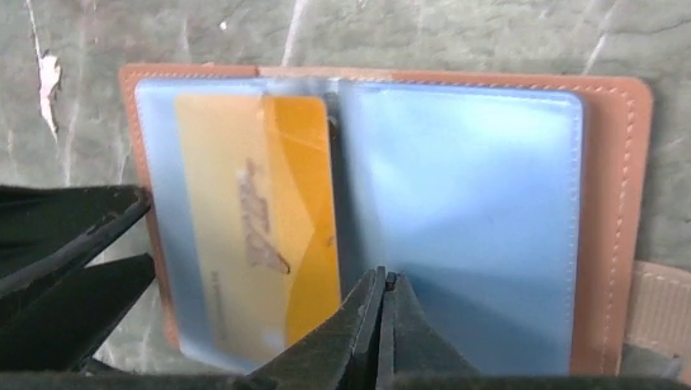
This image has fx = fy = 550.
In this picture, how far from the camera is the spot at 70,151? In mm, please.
224 mm.

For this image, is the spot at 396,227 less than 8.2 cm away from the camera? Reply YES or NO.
NO.

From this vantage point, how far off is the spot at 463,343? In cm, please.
14.2 cm.

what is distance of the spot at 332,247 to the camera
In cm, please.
14.9 cm.

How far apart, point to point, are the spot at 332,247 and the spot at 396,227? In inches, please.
0.7 in.

